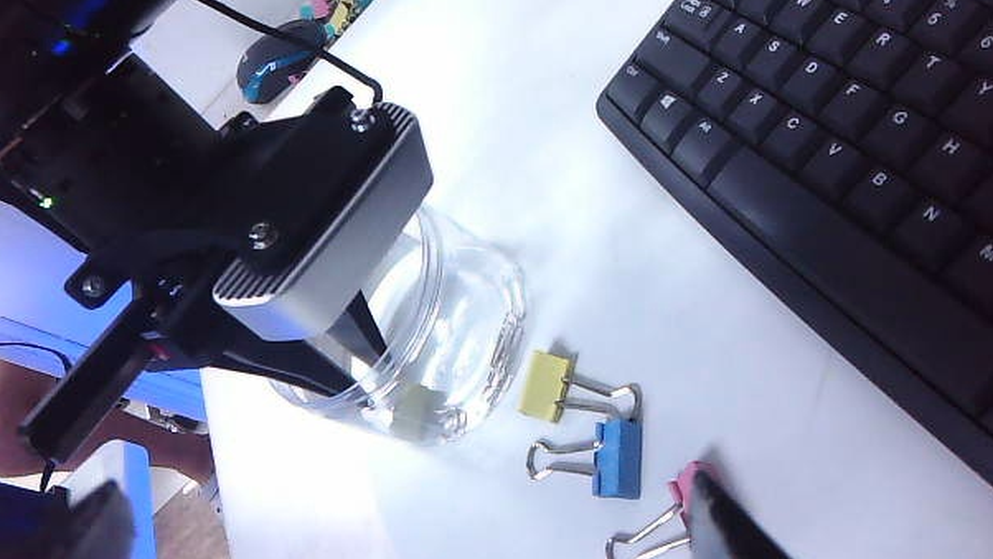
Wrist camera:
From the tips of the fingers, how far is it to the stray teal binder clip near [614, 472]? No need to be exact. Approximately 188 millimeters.
